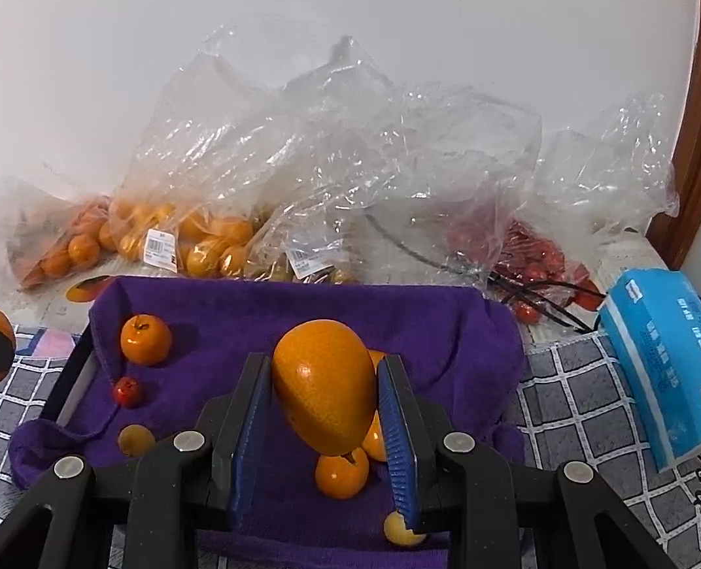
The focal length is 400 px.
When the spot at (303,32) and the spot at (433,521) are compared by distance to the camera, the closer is the spot at (433,521).
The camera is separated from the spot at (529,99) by 37.0 cm.
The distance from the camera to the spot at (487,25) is 32.3 cm.
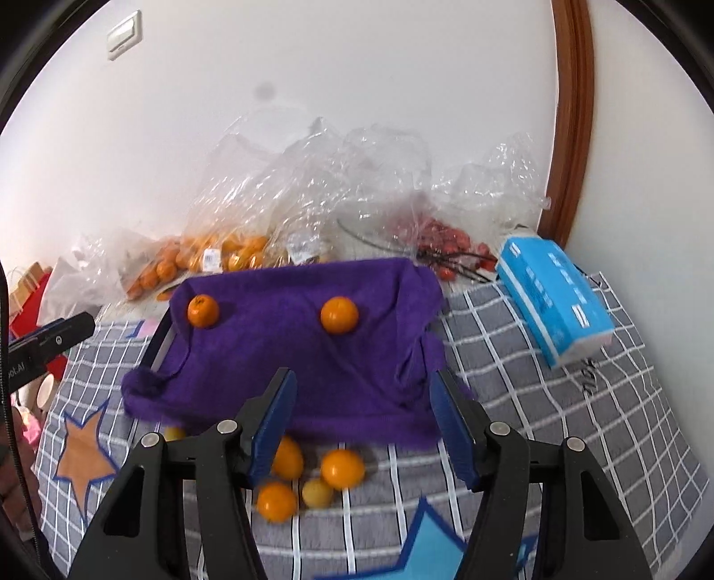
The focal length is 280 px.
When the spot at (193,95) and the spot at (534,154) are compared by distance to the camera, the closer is the spot at (193,95).
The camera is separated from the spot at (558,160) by 37.5 cm.
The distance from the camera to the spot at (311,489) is 17.2 cm.
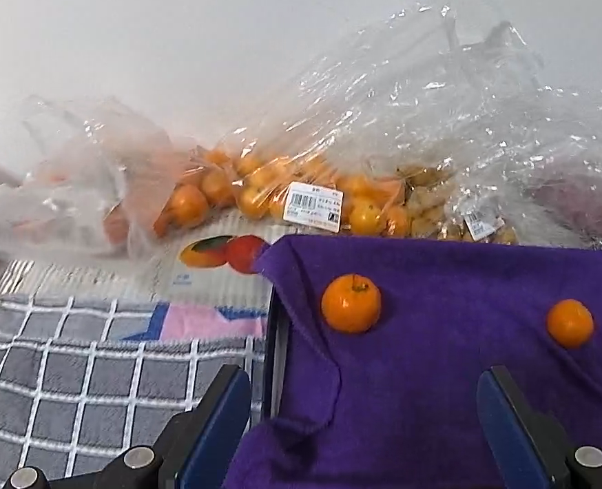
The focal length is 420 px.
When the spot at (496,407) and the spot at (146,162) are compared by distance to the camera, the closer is the spot at (496,407).
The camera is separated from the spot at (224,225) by 41.3 cm.
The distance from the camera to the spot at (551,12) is 34.7 cm.
